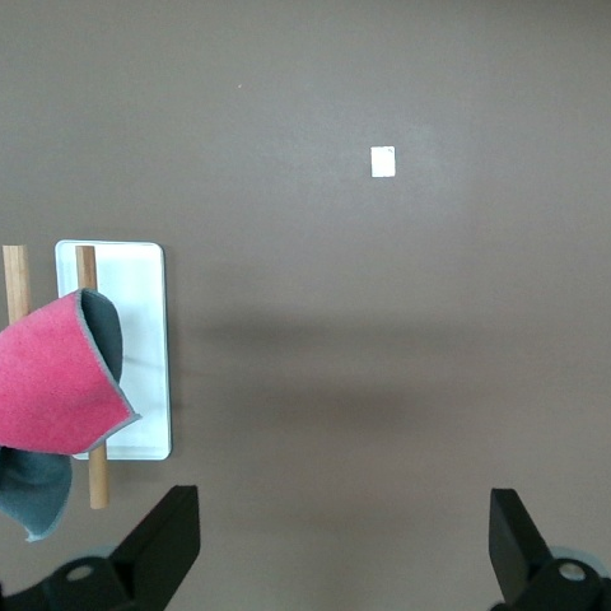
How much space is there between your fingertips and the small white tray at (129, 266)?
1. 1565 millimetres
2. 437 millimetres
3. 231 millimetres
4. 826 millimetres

2

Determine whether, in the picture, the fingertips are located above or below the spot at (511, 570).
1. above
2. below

1

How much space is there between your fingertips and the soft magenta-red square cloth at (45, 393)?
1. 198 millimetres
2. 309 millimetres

2

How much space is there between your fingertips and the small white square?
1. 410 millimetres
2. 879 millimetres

1

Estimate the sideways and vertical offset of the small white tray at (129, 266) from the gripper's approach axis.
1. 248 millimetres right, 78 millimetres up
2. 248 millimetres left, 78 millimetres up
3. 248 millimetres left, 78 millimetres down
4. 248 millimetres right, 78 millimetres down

2

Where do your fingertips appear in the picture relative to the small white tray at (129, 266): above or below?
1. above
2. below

2

